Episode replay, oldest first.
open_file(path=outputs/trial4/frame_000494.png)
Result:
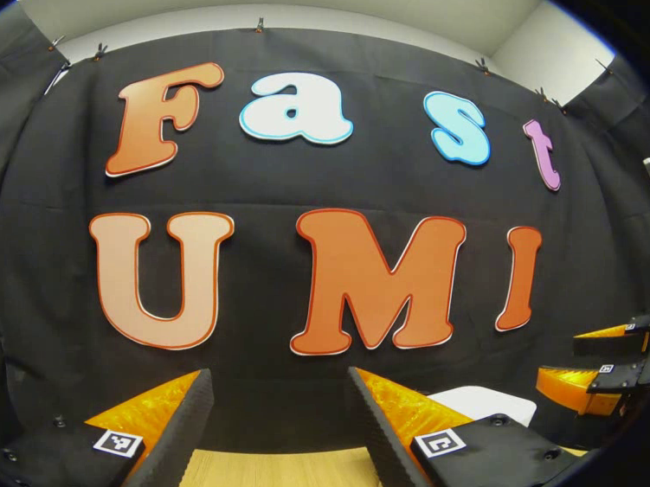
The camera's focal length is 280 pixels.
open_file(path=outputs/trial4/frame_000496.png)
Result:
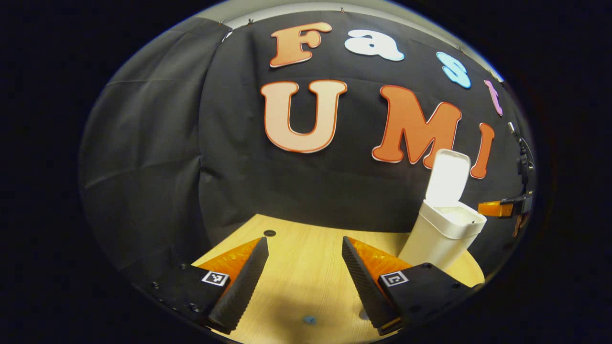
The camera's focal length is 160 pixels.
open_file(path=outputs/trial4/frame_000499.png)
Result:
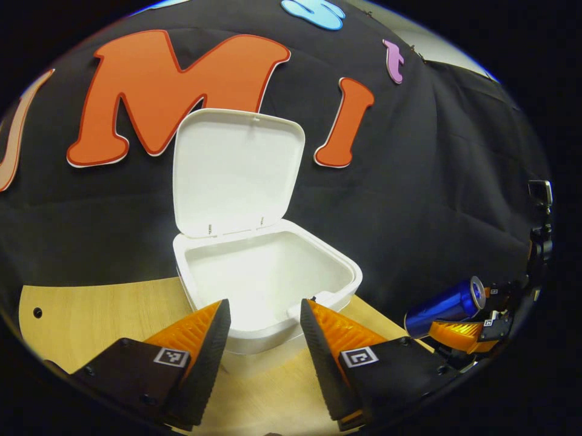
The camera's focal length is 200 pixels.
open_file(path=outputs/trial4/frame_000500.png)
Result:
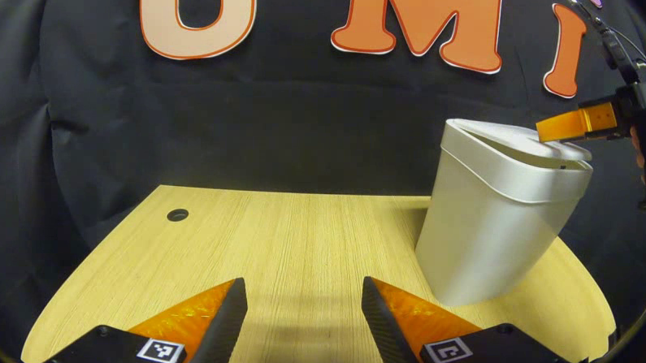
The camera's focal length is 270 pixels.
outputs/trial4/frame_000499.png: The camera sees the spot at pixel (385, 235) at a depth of 544 millimetres.
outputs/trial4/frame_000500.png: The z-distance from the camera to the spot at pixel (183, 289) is 346 millimetres.
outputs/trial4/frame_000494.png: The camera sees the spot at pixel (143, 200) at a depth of 495 millimetres.
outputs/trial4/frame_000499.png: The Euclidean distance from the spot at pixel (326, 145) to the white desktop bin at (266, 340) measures 467 millimetres.
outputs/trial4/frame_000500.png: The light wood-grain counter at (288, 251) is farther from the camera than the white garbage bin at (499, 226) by 192 millimetres.
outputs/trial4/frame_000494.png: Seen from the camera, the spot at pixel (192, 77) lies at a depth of 528 millimetres.
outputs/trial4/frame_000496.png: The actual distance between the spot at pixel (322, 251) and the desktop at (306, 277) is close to 149 millimetres.
